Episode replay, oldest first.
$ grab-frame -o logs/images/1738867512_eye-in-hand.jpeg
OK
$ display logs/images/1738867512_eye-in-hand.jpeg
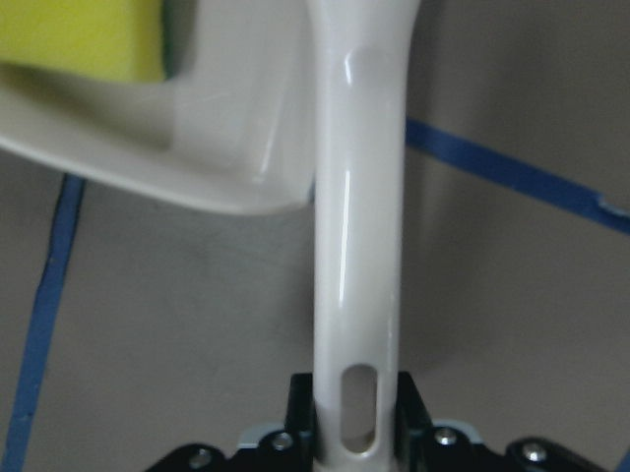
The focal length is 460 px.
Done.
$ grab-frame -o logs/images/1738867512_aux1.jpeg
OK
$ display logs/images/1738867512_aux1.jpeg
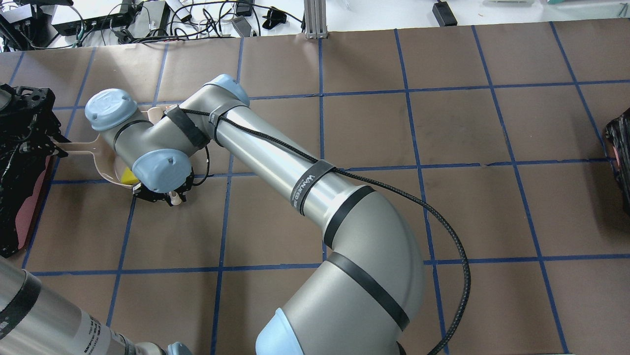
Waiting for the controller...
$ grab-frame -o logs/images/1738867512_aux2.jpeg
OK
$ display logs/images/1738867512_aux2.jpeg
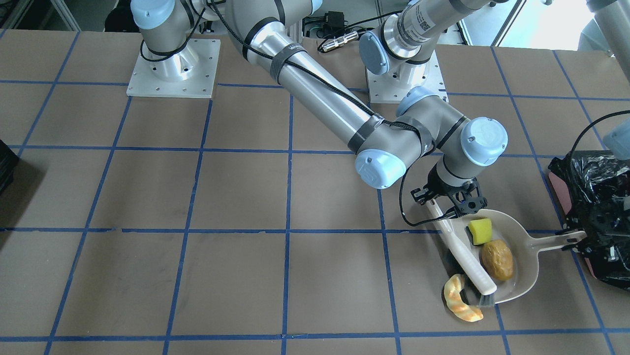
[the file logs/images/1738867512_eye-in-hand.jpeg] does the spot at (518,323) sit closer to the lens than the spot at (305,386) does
No.
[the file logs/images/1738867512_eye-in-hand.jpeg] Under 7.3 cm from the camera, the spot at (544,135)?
No.
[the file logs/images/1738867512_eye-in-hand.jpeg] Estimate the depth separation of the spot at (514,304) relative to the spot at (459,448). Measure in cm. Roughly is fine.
6
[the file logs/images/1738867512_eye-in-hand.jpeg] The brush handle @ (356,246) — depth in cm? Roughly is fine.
12
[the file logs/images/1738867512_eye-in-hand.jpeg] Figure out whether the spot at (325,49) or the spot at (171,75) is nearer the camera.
spot at (325,49)
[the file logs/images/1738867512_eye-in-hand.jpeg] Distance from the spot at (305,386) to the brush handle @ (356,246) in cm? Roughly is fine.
5
